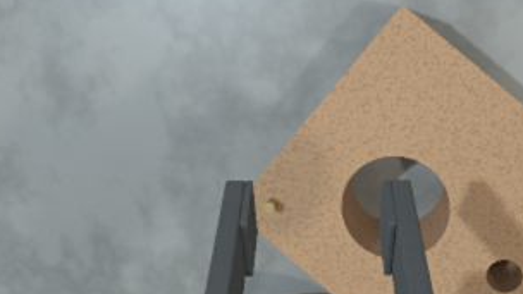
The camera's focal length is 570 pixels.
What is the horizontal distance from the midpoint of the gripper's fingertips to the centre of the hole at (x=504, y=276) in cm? 10.5
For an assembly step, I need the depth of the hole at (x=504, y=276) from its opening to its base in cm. 3.2
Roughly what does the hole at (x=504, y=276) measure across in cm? 1.7
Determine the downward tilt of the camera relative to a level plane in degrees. 71
